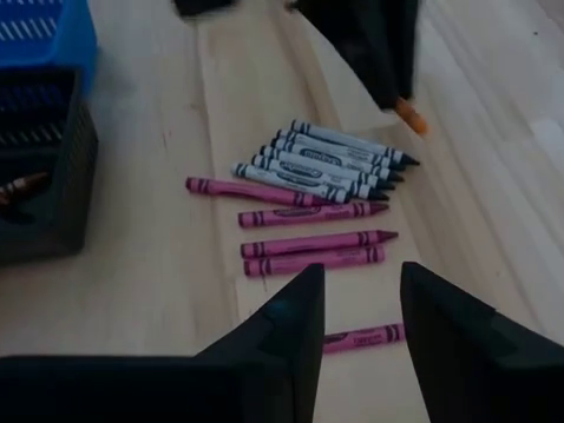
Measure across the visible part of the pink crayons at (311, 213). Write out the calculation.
Real size ~ 9.0 cm
Endpoints: (239, 220), (387, 207)
Size in pixels = sqrt((387 - 239)**2 + (220 - 207)**2) = 149 px
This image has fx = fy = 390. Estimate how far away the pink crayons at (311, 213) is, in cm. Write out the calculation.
Depth = focal length * real size / size in pixels = 390 * 9.0 / 149 = 23.6 cm
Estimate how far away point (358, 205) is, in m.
0.234
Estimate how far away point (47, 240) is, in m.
0.188
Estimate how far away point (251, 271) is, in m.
0.213
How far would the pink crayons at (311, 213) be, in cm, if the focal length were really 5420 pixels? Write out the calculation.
Depth = focal length * real size / size in pixels = 5420 * 9.0 / 149 = 327.4 cm
